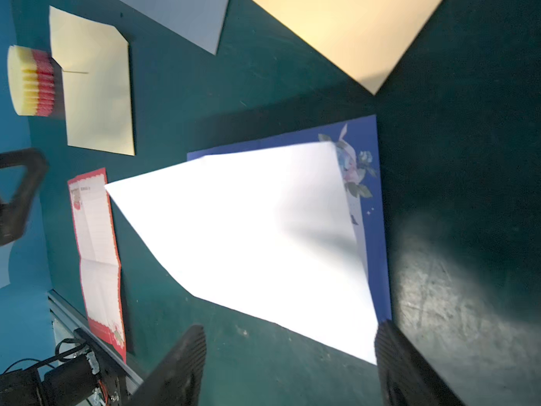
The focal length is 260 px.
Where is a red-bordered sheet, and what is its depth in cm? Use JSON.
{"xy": [89, 200], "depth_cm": 37.8}
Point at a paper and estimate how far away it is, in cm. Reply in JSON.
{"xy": [89, 45], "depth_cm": 30.9}
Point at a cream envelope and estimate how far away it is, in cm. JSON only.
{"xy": [359, 16], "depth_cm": 13.0}
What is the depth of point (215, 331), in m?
0.237
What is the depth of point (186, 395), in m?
0.077
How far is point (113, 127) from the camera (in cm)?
30.4
